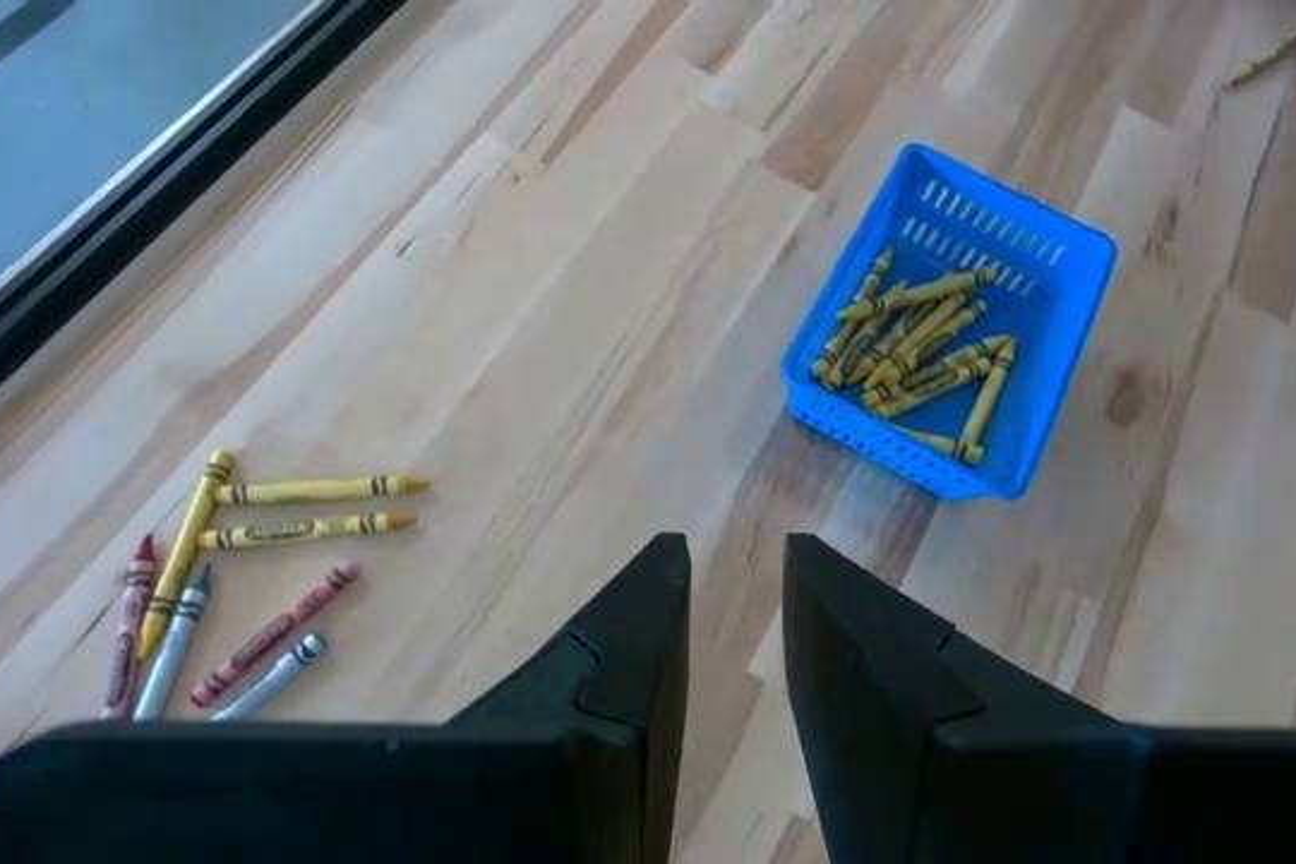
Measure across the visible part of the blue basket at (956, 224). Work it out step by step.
True size ≈ 15.1 cm
Edges: (884, 465), (1019, 194)
Apparent size = √((1019 − 884)² + (465 − 194)²) = 303 px
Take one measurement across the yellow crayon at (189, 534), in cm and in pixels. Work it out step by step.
True size ≈ 9.1 cm
Edges: (139, 655), (224, 452)
Apparent size = √((224 − 139)² + (655 − 452)²) = 220 px
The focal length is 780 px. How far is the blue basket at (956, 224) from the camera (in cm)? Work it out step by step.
Depth = focal length × true size / apparent size = 780 × 15.1 / 303 = 38.9 cm
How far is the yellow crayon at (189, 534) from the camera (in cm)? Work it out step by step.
Depth = focal length × true size / apparent size = 780 × 9.1 / 220 = 32.3 cm
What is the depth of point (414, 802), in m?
0.035
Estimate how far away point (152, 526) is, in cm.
34.2
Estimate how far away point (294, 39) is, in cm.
43.5
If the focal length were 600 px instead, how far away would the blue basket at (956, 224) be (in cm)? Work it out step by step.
Depth = focal length × true size / apparent size = 600 × 15.1 / 303 = 29.9 cm
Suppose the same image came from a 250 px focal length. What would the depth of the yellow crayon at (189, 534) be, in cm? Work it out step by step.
Depth = focal length × true size / apparent size = 250 × 9.1 / 220 = 10.3 cm
